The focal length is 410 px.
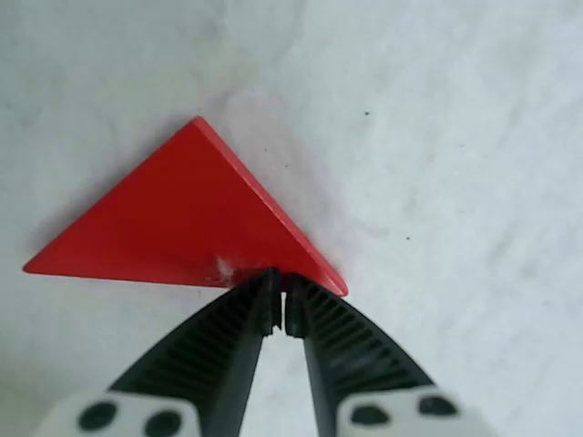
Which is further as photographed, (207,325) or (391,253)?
(391,253)

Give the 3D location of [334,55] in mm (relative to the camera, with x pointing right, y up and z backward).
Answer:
(13, 42, -111)

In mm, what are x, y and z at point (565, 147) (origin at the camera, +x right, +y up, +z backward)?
(81, 19, -121)

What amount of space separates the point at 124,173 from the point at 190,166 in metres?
0.024

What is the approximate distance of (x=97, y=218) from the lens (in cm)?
11.3

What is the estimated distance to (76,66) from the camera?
109 mm

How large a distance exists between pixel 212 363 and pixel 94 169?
2.59 inches

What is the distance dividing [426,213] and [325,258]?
0.110ft

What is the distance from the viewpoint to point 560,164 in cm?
12.2

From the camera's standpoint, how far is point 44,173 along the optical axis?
118mm

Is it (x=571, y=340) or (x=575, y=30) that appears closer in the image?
(x=575, y=30)

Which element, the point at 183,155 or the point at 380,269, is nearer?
the point at 183,155

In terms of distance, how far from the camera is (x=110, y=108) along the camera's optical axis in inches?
4.44

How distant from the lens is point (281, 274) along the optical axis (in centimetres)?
12.2

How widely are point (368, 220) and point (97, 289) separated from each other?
8.7 centimetres

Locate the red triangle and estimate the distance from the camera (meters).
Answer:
(173, 214), 0.113 meters

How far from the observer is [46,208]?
121mm

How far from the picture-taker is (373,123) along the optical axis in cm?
11.7
